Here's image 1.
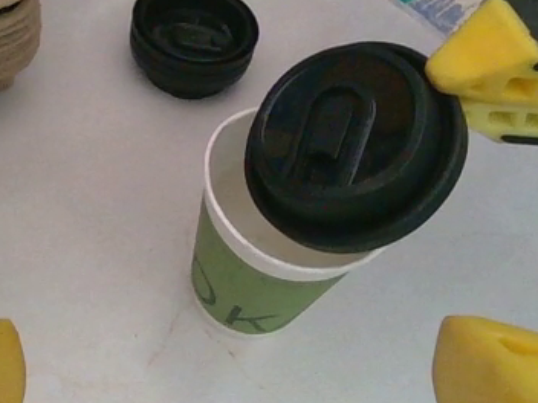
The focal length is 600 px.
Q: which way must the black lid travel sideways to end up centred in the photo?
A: left
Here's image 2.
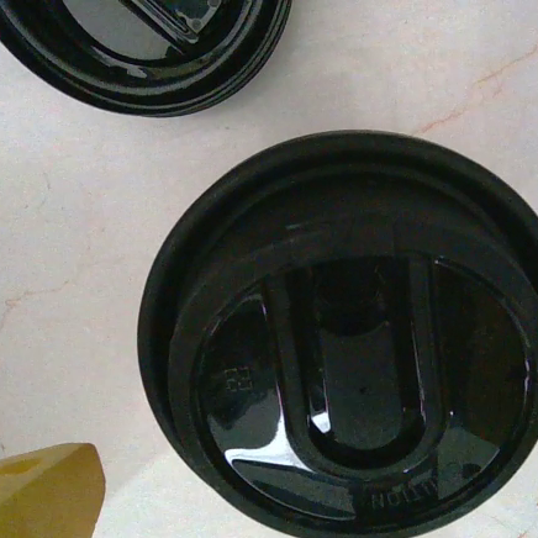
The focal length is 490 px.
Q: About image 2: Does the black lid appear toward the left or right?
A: right
